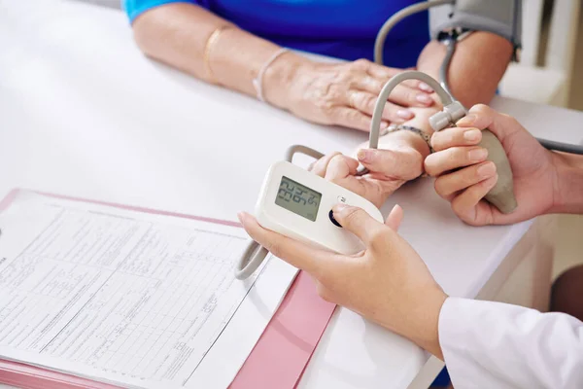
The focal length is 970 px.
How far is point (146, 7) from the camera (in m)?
1.16
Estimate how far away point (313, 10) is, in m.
1.14
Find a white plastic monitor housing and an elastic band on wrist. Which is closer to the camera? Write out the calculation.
White plastic monitor housing: pixel (323, 215), depth ~ 79.5 cm
Elastic band on wrist: pixel (262, 71), depth ~ 106.6 cm
Comparison: 79.5 < 106.6
Closer to the camera: white plastic monitor housing
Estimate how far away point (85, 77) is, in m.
1.14
